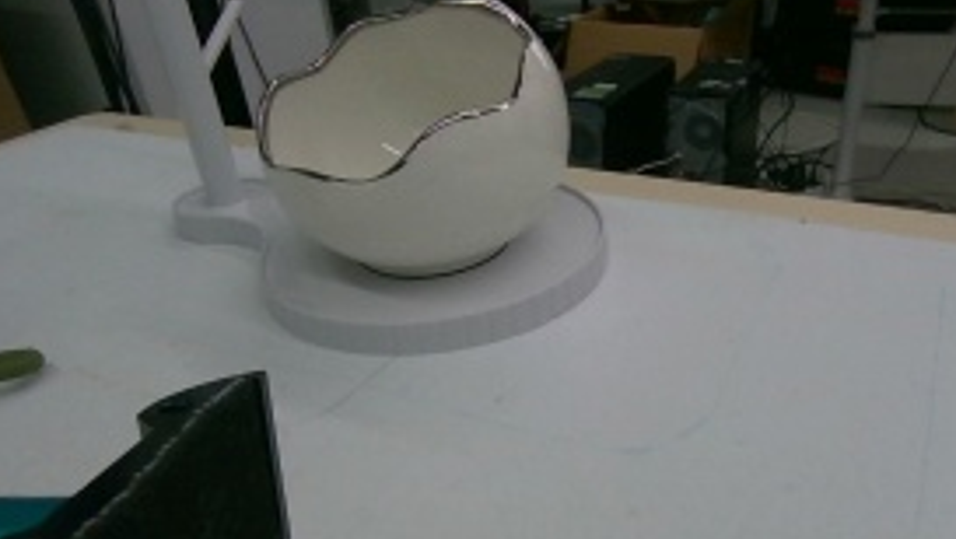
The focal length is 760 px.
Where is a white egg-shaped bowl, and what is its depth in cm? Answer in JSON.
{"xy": [453, 68], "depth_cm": 36.0}
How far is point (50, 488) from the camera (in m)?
0.260
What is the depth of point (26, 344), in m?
0.339
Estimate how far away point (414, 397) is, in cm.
29.0
